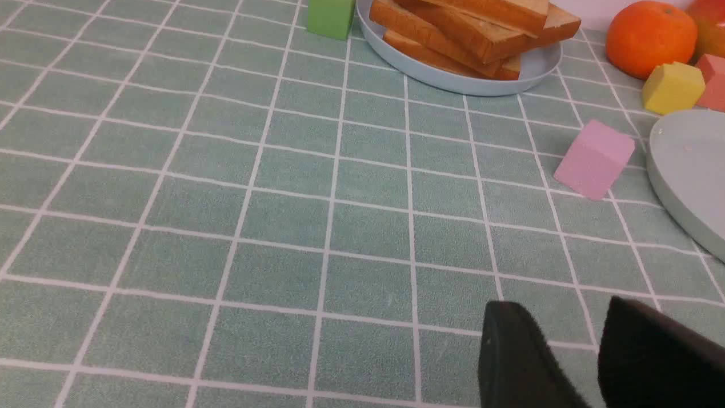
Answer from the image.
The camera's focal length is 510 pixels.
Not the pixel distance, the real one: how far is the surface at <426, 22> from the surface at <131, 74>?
215 mm.
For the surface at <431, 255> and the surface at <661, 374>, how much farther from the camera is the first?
186 mm.
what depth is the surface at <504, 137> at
376 mm.
